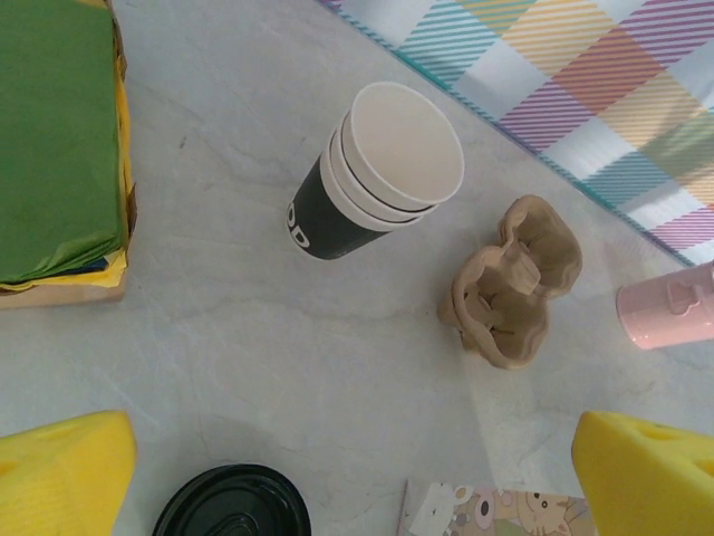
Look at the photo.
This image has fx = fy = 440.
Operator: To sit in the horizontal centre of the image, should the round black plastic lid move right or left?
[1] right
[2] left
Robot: 1
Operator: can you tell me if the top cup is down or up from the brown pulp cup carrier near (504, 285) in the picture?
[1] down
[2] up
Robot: 2
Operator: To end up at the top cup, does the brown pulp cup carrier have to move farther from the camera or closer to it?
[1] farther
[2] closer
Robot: 2
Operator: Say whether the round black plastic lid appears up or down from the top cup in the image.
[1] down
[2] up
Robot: 1
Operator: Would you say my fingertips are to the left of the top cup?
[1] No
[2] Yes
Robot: 2
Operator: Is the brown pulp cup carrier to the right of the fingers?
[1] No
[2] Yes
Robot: 2
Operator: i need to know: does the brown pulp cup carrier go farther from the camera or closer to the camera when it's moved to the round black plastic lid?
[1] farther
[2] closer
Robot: 2
